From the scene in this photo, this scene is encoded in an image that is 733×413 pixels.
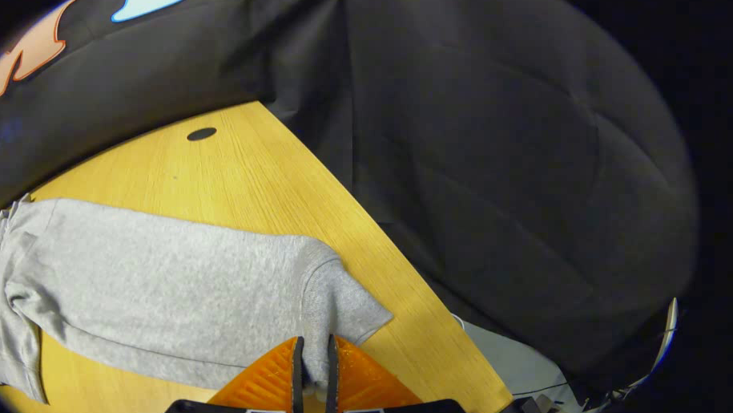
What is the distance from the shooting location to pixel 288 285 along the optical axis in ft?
0.65

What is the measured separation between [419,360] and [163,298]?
0.750 feet

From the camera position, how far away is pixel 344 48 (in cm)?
66.4

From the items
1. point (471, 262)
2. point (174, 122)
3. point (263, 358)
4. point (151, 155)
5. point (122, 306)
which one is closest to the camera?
point (263, 358)

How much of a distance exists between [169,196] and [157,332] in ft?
0.78

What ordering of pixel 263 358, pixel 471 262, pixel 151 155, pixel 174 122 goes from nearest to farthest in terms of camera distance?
pixel 263 358 → pixel 151 155 → pixel 174 122 → pixel 471 262

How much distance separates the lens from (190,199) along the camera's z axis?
0.944ft

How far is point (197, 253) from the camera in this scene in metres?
0.20

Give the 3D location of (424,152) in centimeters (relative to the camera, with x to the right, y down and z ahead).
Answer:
(16.1, -16.5, 67.4)

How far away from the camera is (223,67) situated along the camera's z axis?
48.9 cm

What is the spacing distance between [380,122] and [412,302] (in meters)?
0.66

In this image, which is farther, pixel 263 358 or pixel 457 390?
pixel 457 390

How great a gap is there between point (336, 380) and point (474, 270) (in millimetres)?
686

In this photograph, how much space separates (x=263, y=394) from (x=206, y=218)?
10.34 inches

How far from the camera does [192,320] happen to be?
0.15m

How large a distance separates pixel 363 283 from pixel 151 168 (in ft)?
1.38

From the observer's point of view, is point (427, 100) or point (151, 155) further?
point (427, 100)

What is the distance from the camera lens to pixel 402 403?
66mm

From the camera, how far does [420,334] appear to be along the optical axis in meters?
0.20

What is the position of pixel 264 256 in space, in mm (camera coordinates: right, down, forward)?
(-92, 51, 217)

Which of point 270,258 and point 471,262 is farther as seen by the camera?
point 471,262

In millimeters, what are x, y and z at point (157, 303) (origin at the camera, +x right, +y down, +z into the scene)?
(-173, 90, 148)

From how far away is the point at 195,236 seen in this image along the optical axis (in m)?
0.22
